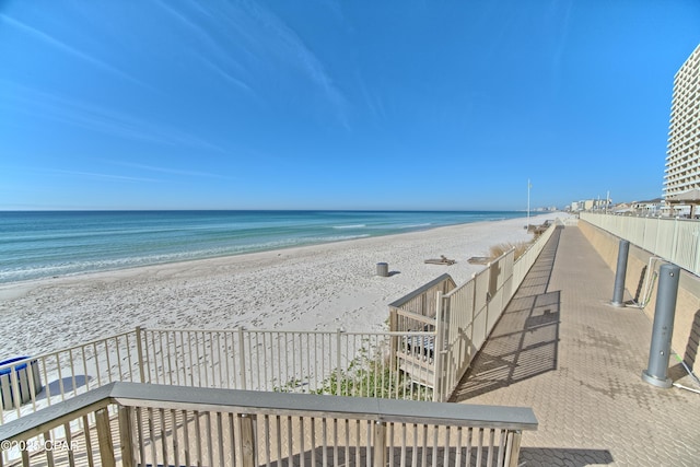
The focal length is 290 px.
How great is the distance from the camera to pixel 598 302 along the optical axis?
798cm

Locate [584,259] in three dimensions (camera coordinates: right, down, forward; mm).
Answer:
(11808, 1321, 14445)

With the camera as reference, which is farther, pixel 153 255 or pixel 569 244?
pixel 153 255

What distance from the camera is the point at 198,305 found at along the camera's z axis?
36.3ft

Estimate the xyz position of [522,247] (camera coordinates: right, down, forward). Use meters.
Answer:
(11.57, 0.96, 19.28)

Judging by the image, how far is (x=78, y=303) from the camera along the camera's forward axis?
11.9 m

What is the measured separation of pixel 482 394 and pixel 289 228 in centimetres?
5226

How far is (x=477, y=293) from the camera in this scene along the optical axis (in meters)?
5.09

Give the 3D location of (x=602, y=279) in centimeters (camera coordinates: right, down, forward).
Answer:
(922, 168, 1049)

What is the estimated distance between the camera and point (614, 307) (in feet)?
24.6

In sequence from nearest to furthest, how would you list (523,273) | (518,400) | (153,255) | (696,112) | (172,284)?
(518,400) → (523,273) → (172,284) → (153,255) → (696,112)

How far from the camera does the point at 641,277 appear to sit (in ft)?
25.8

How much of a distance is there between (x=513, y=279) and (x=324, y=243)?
2587 centimetres

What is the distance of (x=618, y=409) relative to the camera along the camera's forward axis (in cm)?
377

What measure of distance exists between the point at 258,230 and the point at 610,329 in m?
48.6

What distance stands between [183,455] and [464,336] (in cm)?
428

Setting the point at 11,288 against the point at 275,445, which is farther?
the point at 11,288

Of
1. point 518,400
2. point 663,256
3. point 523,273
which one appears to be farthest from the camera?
point 523,273

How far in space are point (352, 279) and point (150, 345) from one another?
28.6 ft

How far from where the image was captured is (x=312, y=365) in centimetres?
616

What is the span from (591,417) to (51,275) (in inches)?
1042

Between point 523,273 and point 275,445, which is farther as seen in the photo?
point 523,273

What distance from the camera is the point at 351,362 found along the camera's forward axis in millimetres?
6113
